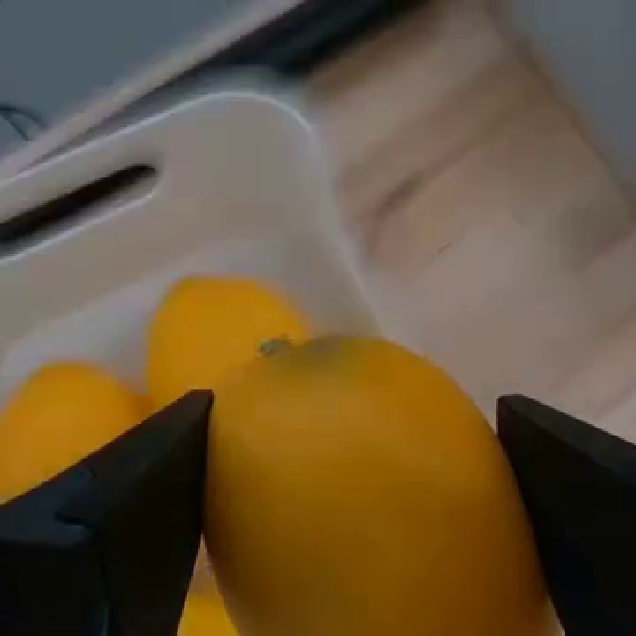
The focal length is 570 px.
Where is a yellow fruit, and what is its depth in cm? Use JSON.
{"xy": [368, 529], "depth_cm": 8.1}
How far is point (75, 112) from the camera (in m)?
0.22
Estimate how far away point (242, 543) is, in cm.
8.6
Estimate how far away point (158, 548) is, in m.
0.08
